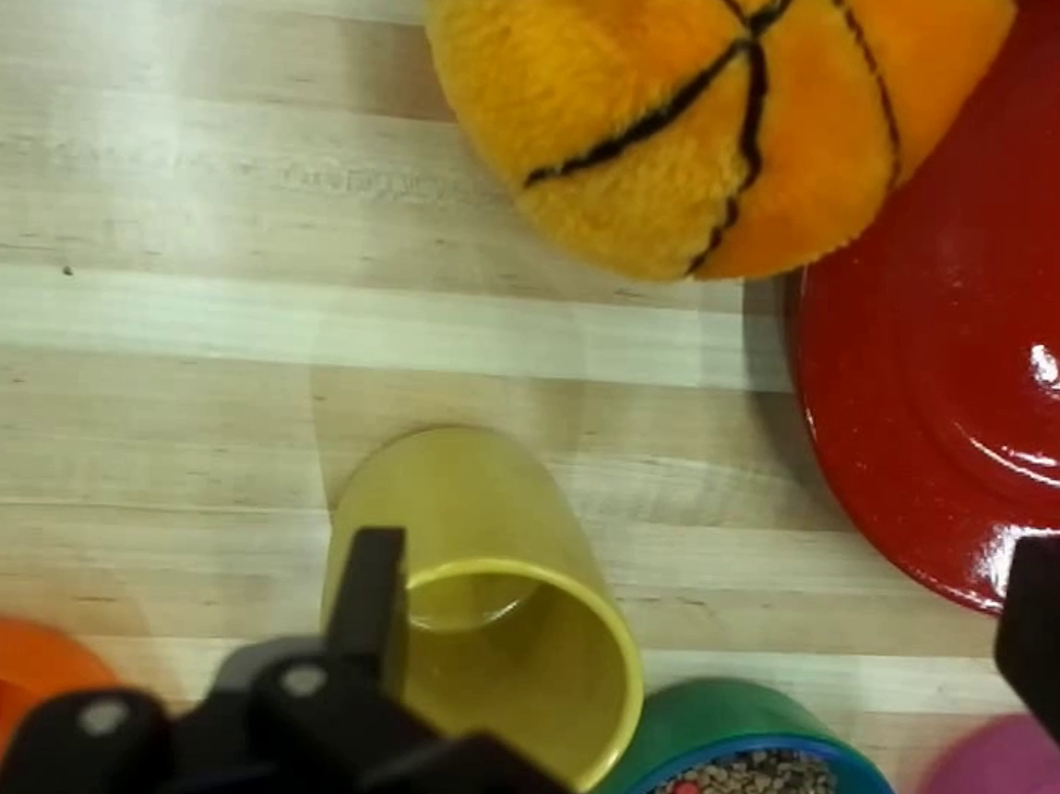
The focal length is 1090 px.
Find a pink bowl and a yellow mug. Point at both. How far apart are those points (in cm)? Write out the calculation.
Pink bowl: pixel (1005, 785), depth ≈ 42.9 cm
Yellow mug: pixel (524, 656), depth ≈ 36.1 cm
Gap across the image ≈ 20.1 cm
Depth gap = 42.9 − 36.1 = 6.8 cm
Distance = √(gap across the image² + depth gap²) = √(20.1² + 6.8²) = 21.2 cm
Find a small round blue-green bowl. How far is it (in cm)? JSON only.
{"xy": [708, 718], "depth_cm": 38.2}
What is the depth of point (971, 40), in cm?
24.2
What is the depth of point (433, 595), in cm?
37.6
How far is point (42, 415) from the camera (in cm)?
34.5
